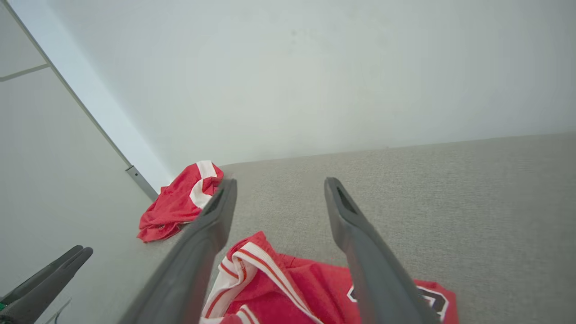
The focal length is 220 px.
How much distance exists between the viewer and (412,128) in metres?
0.519

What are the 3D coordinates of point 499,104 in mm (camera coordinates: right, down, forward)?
(420, -145, 420)

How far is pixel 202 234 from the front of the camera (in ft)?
0.251

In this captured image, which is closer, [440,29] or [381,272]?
[381,272]

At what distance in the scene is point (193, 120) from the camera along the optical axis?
85.5cm

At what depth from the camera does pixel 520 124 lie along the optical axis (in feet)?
1.382

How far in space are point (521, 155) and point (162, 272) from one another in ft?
1.293

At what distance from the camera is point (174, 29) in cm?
65.7

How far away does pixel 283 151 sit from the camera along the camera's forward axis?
74.1 centimetres

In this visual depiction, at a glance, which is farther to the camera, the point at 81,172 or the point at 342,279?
the point at 81,172

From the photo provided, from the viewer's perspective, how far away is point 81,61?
0.931 meters

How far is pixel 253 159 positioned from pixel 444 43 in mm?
628

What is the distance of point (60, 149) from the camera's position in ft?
2.872

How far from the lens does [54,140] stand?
85.9 cm

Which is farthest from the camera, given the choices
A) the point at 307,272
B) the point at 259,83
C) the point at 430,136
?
the point at 259,83

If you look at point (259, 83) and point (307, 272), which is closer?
point (307, 272)

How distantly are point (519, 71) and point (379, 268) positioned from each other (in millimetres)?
551

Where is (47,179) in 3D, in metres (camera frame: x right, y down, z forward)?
(-0.964, 0.010, 0.832)

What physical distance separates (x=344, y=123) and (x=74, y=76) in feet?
3.856

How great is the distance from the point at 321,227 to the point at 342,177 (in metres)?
0.108

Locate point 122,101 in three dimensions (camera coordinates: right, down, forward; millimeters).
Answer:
(-777, -357, 1006)

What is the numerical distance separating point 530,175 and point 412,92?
30.8cm

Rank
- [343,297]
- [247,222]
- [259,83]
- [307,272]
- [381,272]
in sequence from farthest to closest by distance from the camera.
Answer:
[259,83] > [247,222] > [307,272] > [343,297] > [381,272]
